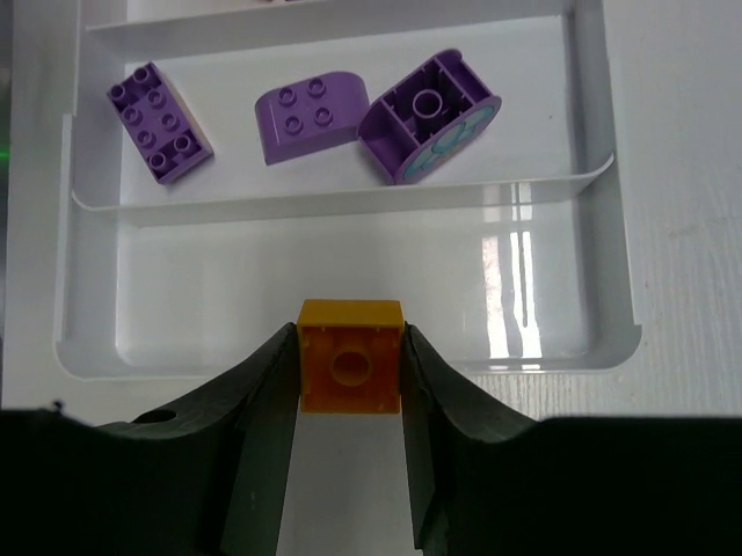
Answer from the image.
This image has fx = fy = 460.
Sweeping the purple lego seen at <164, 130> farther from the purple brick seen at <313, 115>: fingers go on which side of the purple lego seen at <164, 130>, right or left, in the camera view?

right

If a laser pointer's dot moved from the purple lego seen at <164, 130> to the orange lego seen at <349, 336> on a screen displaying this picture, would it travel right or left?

right

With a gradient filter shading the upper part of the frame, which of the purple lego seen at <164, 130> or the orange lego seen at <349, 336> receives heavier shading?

the purple lego

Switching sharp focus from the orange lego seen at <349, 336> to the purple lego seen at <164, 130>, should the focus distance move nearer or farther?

farther

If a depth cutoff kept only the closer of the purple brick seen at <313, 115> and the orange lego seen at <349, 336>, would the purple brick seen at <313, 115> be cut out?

yes

